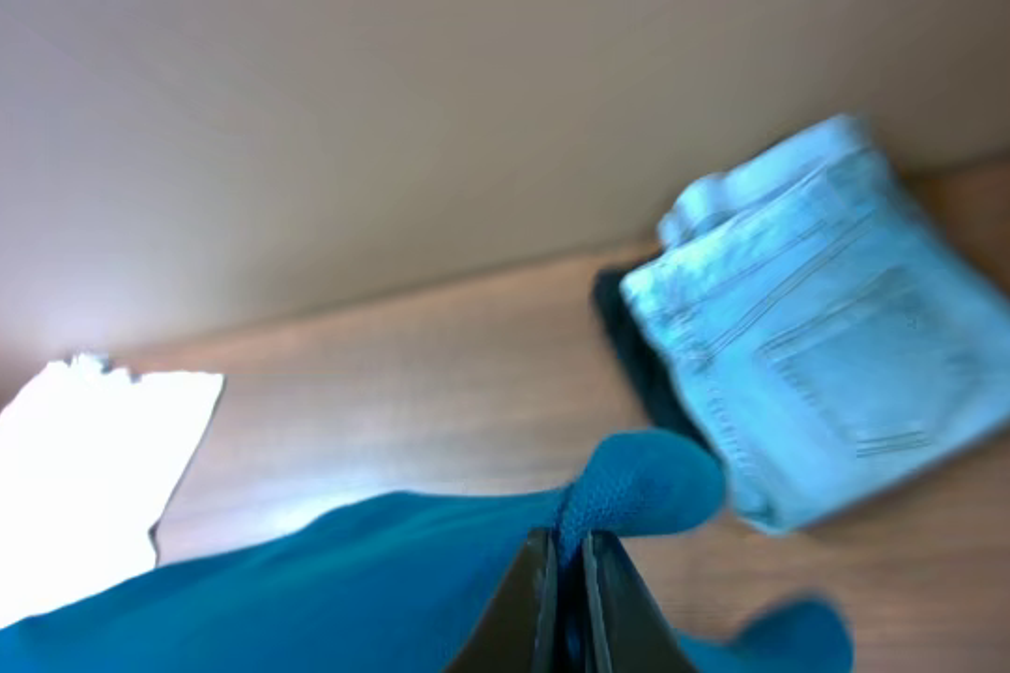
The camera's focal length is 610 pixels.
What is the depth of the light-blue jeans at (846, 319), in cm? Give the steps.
Actual span ~ 27.9 cm
Edge pixels: (761, 157), (924, 468)
Span in pixels = sqrt((924 - 761)**2 + (468 - 157)**2) = 351 px
Depth = focal length * actual span / span in pixels = 610 * 27.9 / 351 = 48.5 cm
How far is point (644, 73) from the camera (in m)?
0.45
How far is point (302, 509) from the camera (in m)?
0.62
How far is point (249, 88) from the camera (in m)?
0.43
